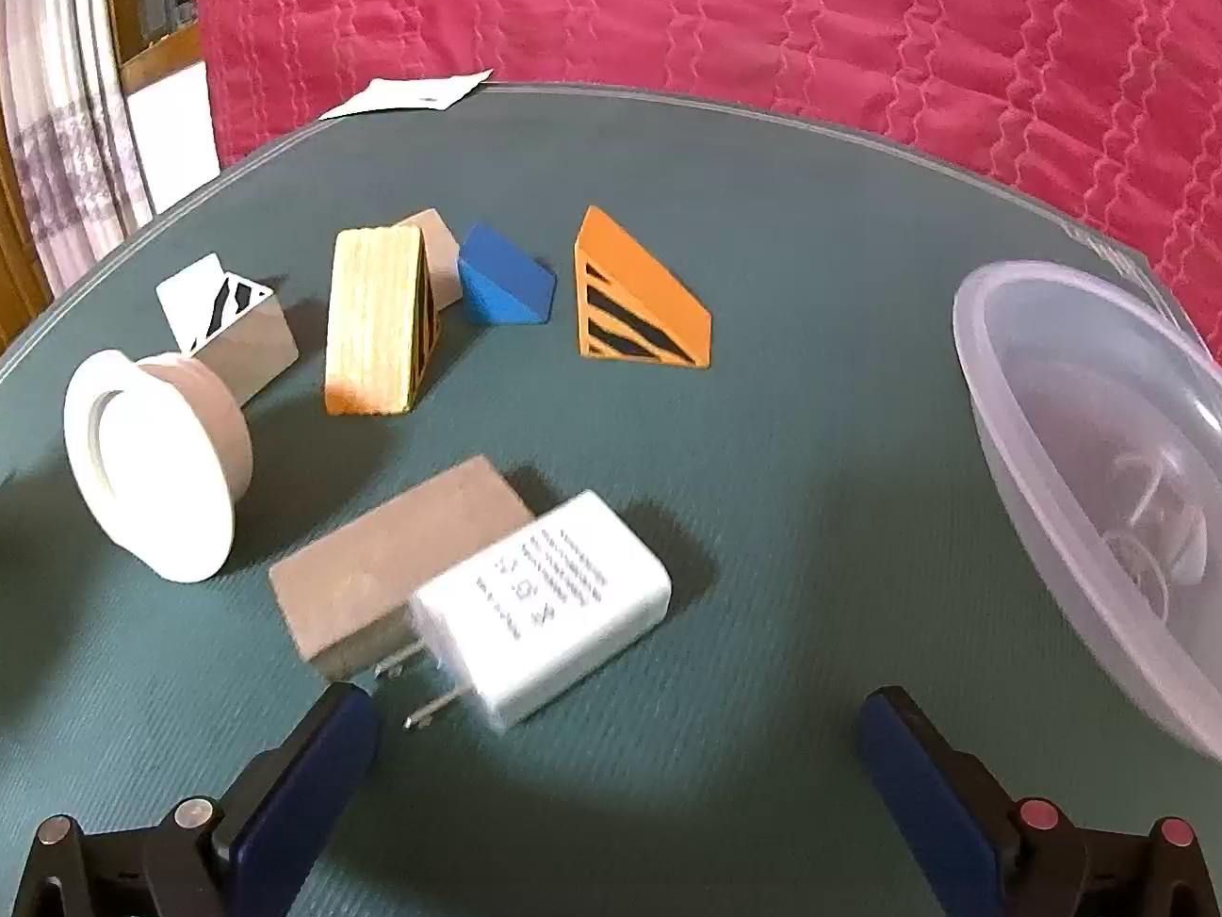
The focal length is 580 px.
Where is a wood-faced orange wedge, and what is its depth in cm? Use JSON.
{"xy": [374, 320], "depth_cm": 15.8}
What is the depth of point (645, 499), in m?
0.149
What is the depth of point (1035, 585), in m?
0.135
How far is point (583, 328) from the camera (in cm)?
17.2
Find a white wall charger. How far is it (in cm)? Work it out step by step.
Position in the image: (553, 603)
Opposite edges: (474, 556), (564, 690)
Size in pixels = √((564 - 474)² + (690 - 556)²) = 161 px
True size ≈ 3.2 cm
Distance = focal length · true size / size in pixels = 580 · 3.2 / 161 = 11.5 cm
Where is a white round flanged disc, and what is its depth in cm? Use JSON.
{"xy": [153, 466], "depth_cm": 11.0}
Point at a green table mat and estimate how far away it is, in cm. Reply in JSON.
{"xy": [707, 485], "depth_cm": 15.2}
